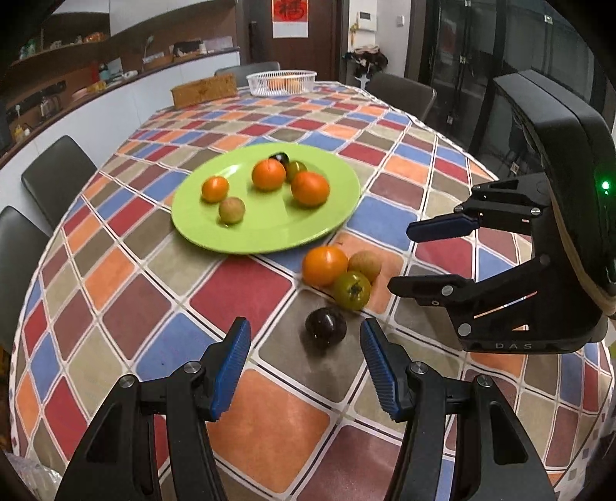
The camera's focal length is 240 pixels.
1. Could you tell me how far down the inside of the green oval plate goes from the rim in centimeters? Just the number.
1.6
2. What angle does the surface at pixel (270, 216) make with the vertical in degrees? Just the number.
89
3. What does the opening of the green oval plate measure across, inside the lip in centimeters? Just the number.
19.8
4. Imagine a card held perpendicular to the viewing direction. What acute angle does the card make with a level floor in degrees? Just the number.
41
